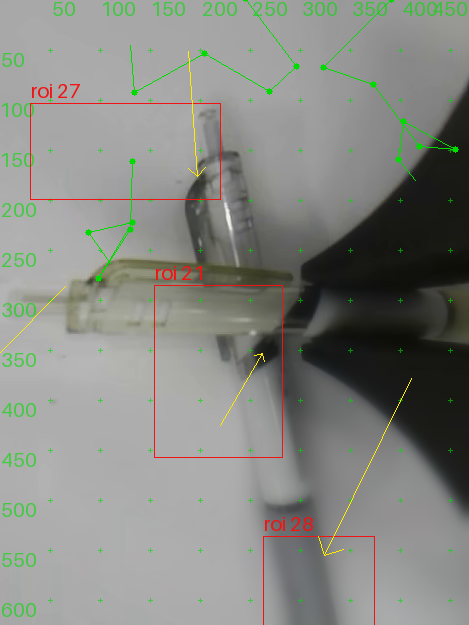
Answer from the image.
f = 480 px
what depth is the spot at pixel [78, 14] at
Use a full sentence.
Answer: Measured from the camera, the spot at pixel [78, 14] is 121 mm away.
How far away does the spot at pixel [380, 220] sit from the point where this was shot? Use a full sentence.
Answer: The spot at pixel [380, 220] appears at a camera distance of 82 mm.
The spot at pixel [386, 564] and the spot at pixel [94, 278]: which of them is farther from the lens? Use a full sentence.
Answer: Comparing the spot at pixel [386, 564] with the spot at pixel [94, 278], the object at greater depth is the spot at pixel [386, 564].
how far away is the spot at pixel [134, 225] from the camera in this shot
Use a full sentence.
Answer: The spot at pixel [134, 225] lies at roughly 120 mm from the camera.
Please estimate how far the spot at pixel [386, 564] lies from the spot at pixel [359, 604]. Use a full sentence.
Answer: Going straight from the spot at pixel [386, 564] to the spot at pixel [359, 604] covers 12 mm.
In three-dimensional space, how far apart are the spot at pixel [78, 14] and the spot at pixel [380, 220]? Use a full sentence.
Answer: The Euclidean distance from the spot at pixel [78, 14] to the spot at pixel [380, 220] measures 94 mm.
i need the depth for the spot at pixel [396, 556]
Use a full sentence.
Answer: As far as I can tell, the spot at pixel [396, 556] is 125 mm from the camera.
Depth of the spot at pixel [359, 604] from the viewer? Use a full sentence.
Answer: The scene depth at the spot at pixel [359, 604] is 123 mm.
